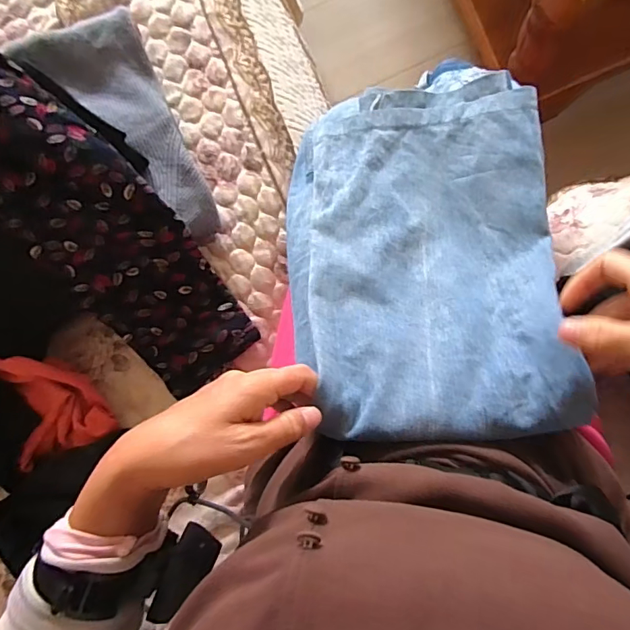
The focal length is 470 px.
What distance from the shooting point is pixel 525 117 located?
0.432m

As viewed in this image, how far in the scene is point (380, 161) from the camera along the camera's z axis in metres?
0.457

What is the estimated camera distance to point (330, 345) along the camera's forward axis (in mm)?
352

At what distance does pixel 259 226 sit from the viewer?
557 mm

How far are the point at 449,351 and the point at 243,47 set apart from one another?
0.448 meters

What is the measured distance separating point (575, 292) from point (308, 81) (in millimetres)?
469

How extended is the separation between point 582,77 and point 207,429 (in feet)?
2.780

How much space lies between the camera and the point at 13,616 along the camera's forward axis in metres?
0.287

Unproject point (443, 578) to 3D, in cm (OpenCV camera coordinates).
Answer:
(6.0, 12.4, 20.6)

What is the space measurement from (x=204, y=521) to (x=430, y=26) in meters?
0.943

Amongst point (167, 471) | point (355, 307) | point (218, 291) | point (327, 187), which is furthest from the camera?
point (218, 291)

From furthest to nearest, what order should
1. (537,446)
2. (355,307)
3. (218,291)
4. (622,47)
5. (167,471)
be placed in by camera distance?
(622,47) > (218,291) > (355,307) > (537,446) > (167,471)

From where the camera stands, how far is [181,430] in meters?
0.275

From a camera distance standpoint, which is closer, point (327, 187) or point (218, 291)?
point (327, 187)

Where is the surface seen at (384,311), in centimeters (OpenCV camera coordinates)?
(5.8, -0.2, 38.4)

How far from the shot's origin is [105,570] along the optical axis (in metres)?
0.276

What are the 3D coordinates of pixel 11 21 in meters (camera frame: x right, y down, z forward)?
(-0.369, -0.356, 0.637)

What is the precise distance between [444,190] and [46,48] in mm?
433

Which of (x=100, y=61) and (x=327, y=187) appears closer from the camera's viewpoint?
(x=327, y=187)

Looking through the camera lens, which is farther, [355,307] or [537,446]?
[355,307]

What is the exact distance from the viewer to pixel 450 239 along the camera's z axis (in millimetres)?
431

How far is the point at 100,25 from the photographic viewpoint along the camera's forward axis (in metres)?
0.539

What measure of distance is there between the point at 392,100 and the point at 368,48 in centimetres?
58.6
